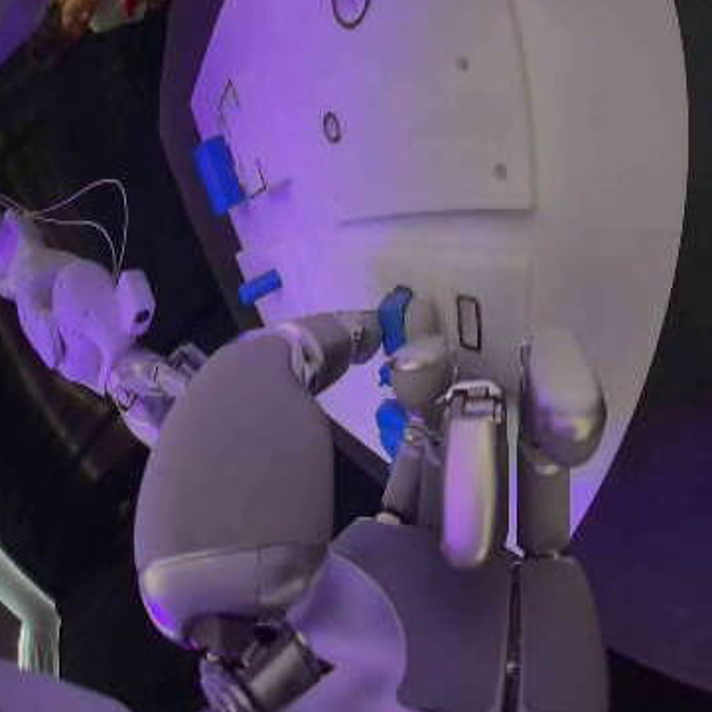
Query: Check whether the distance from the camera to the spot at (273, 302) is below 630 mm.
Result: Yes
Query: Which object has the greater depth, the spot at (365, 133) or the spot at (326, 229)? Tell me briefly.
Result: the spot at (326, 229)
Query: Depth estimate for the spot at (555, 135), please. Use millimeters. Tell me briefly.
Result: 59 mm from the camera.
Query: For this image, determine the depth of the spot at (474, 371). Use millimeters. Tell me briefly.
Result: That's 127 mm.
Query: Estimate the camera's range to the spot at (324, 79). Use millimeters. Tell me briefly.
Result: Its depth is about 103 mm.
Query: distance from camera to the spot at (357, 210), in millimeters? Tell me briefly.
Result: Approximately 133 mm.
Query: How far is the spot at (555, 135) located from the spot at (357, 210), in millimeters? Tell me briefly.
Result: The distance is about 96 mm.
